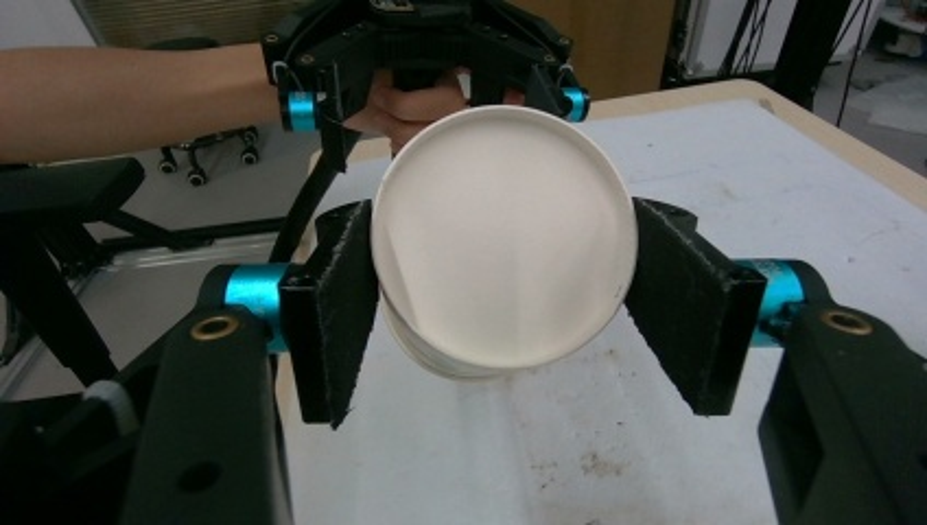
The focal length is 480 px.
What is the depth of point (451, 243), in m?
0.100
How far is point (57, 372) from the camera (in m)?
1.217
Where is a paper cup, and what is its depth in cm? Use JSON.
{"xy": [503, 241], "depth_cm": 10.1}
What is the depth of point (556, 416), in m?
0.280
